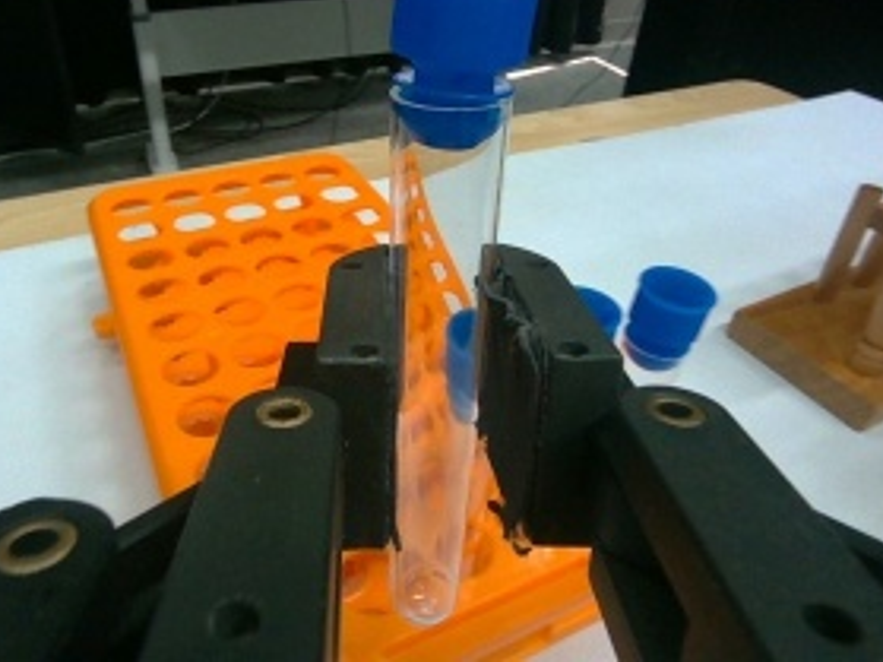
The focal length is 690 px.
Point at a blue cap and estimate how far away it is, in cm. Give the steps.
Pixel: (672, 299)
Edges: (641, 357), (686, 273)
Span in pixels = √((686 − 641)² + (357 − 273)²) = 95 px
Actual span ≈ 2.1 cm
Depth = focal length × actual span / span in pixels = 690 × 2.1 / 95 = 15.3 cm
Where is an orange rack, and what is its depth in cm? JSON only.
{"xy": [223, 242], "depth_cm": 28.3}
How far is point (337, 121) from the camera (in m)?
2.04
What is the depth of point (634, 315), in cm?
15.1
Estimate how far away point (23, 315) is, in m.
0.32
